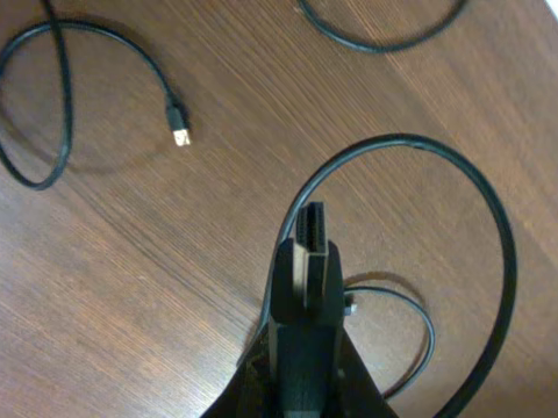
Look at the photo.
Which is farther out, the spot at (369, 281) or the spot at (309, 352)? Answer in JSON.
Answer:
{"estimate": "spot at (369, 281)"}
Work out how far the wooden table at (229, 163) is from the spot at (334, 159). Measure in mm. Answer in JSON.
Answer:
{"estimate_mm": 91}
depth from camera for the wooden table at (229, 163)
Measure in mm. Answer in JSON.
Answer:
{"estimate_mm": 328}
What's the distance between the spot at (428, 274) and the spot at (99, 296), in mm? Answer in JSON.
Answer:
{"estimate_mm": 306}
If I'm looking through this camera, how far away is the spot at (428, 274), in mm? Answer in JSON.
Answer:
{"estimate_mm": 368}
